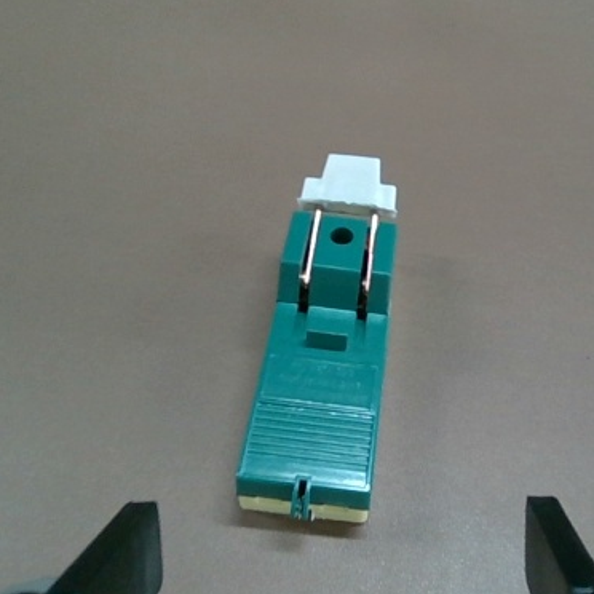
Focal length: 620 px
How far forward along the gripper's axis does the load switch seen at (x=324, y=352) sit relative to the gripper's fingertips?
0.058 m from the fingertips.
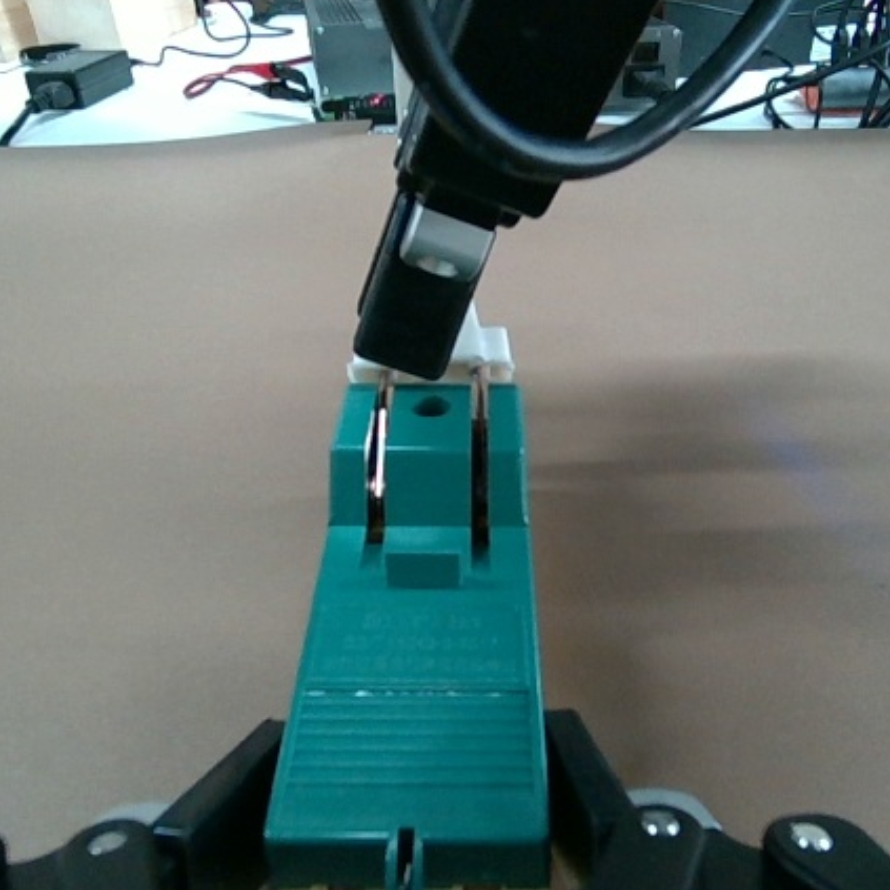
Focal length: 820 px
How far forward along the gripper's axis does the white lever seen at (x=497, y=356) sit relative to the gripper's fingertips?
0.041 m from the fingertips.
